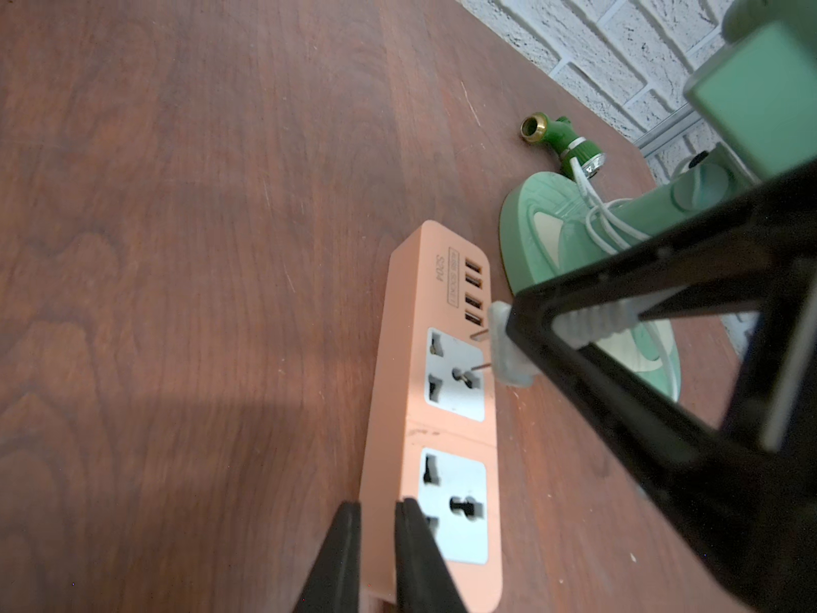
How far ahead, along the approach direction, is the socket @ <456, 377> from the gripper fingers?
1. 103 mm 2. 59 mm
2
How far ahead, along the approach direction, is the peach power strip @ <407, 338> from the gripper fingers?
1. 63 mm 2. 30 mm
1
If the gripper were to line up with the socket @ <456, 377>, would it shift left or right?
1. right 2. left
1
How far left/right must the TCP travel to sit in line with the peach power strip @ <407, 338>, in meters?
0.011 m to the right
